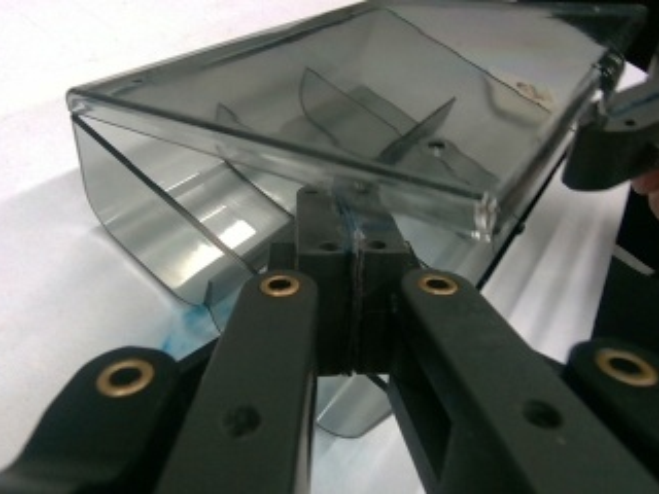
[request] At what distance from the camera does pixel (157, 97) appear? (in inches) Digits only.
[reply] 5.5
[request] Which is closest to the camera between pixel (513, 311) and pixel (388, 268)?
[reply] pixel (388, 268)
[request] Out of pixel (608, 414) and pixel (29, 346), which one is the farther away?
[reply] pixel (29, 346)
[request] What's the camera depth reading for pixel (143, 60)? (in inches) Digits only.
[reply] 8.9
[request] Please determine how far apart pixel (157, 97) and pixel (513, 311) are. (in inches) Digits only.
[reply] 6.5
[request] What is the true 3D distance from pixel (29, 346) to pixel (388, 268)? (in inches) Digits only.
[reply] 4.4
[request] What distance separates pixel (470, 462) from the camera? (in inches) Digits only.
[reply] 2.1
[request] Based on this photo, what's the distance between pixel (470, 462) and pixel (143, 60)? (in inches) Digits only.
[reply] 9.4
